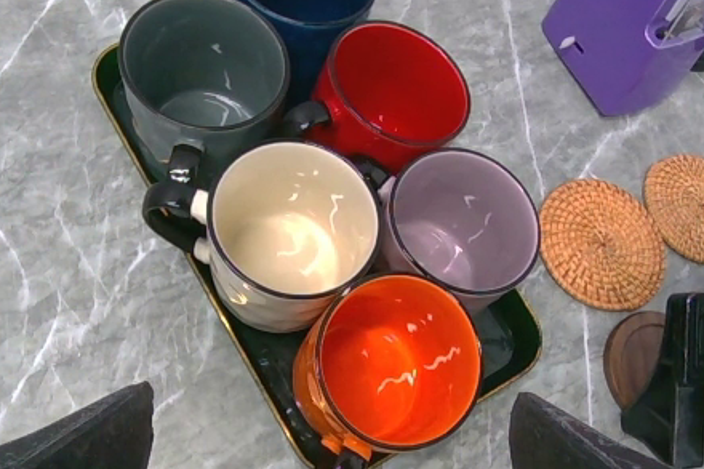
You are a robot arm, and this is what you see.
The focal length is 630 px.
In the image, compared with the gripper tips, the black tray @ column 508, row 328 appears higher.
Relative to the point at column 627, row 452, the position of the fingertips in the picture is higher.
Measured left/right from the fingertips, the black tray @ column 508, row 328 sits 107mm right.
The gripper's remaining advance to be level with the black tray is 191mm.
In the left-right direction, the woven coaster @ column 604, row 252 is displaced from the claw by 188mm right.
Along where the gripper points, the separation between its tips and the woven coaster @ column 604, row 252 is 262mm.
